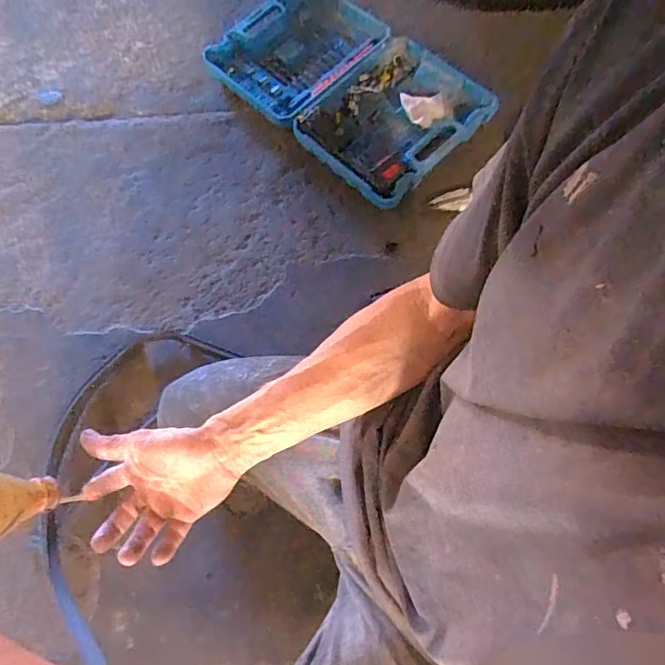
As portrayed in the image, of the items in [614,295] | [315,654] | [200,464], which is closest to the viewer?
[614,295]

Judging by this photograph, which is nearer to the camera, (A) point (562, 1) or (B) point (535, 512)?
(B) point (535, 512)

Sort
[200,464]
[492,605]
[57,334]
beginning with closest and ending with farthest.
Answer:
[492,605] → [200,464] → [57,334]

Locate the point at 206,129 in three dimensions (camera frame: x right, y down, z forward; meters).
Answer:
(-0.233, -0.366, 0.917)

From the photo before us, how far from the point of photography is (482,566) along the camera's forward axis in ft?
1.031

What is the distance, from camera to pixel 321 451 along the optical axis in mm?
486

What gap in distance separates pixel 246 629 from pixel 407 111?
2.762 feet

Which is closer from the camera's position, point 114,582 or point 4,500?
point 4,500

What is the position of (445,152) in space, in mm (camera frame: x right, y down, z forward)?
(182, -291, 859)

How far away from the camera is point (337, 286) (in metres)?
0.808

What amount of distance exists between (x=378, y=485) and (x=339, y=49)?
32.94 inches

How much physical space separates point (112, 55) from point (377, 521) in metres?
1.014

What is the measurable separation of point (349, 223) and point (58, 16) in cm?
73.4

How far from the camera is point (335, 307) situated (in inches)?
31.07

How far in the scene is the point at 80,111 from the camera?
0.926 metres

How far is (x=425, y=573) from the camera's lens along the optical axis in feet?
1.190

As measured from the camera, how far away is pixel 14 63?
96.0 cm

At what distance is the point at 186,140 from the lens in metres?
0.906

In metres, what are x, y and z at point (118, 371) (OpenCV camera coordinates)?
(-0.332, 0.061, 0.729)

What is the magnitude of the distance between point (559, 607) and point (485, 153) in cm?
76.2

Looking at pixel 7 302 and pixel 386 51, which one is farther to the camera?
pixel 386 51

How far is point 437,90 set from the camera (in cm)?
90.3

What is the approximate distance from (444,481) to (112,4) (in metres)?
1.136
